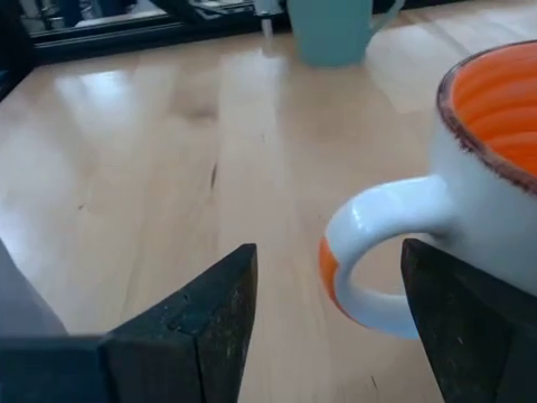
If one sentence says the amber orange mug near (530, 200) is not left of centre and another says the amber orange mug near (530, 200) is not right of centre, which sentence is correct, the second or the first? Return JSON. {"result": "the first"}
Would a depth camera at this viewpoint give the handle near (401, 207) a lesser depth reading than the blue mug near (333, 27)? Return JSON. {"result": "yes"}
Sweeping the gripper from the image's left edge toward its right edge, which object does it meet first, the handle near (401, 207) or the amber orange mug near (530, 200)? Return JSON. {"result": "the handle"}
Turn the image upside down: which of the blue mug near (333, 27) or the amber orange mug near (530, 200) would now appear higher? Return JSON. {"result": "the amber orange mug"}
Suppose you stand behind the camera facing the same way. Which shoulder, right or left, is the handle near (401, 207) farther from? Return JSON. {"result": "left"}
